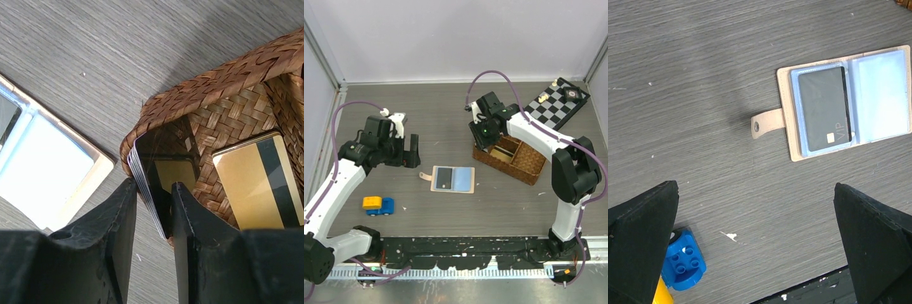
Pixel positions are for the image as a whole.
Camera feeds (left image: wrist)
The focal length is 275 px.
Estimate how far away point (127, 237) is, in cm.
10.8
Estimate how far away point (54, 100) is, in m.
0.222
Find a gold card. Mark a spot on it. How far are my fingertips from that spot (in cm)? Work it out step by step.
Where the fingertips would meet: pixel (152, 184), depth: about 14.9 cm
Gold card: pixel (259, 180), depth: about 21.5 cm
Ahead = object depth - fingertip depth = 21.5 - 14.9 = 6.6 cm
Right of the fingertips: about 8.3 cm
Down from the fingertips: about 0.5 cm
Total distance = sqrt(ahead^2 + right^2 + down^2) = sqrt(6.6^2 + 8.3^2 + 0.5^2) = 10.6 cm
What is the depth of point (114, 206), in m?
0.101
